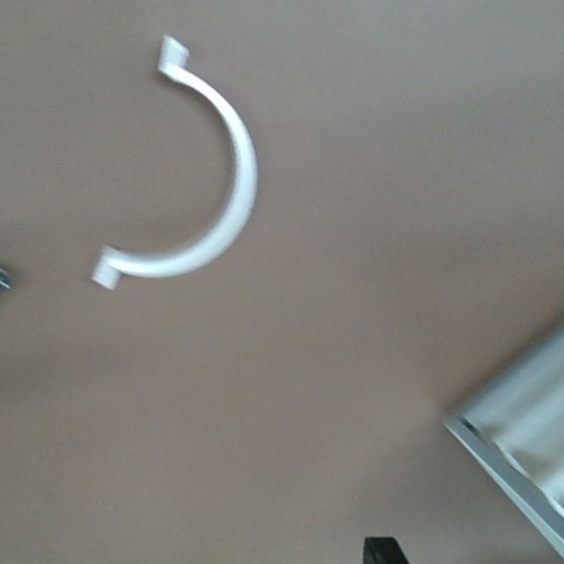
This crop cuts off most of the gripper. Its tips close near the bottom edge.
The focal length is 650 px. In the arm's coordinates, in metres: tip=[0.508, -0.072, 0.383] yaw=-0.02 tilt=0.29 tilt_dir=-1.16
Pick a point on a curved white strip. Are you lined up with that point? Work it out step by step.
Curved white strip: at (116, 262)
Spot straight below the gripper: (147, 230)
Gap right in the picture ≈ -0.026 m
Gap up in the picture ≈ -0.023 m
Picture right, in the arm's axes = (cos(yaw), sin(yaw)) = (cos(-0.02), sin(-0.02)) = (1.000, -0.020)
Picture up, in the arm's axes = (-sin(yaw), cos(yaw)) = (0.020, 1.000)
Move = gap right × picture right + gap up × picture up = -0.026 × (1.000, -0.020) + (-0.023) × (0.020, 1.000) = (-0.026, -0.022) m
Target = tip + move = (0.508, -0.072) + (-0.026, -0.022) = (0.482, -0.094) m
Length of the move = √((-0.026)² + (-0.022)²) = 0.034 m
Lined up (within 0.02 m)? 0.034 ≥ 0.02, so no
